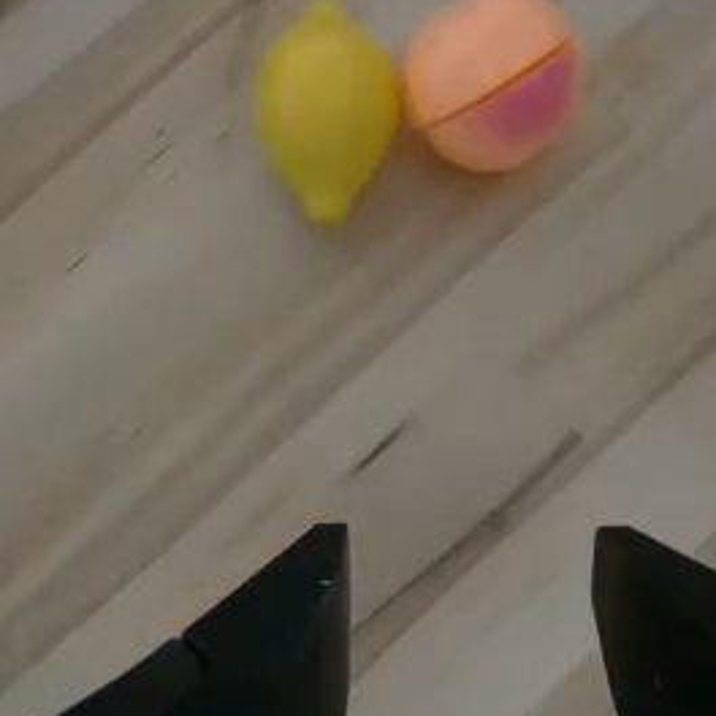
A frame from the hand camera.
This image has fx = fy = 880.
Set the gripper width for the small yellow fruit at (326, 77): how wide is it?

From the image, the width of the small yellow fruit at (326, 77) is estimated at 0.045 meters.

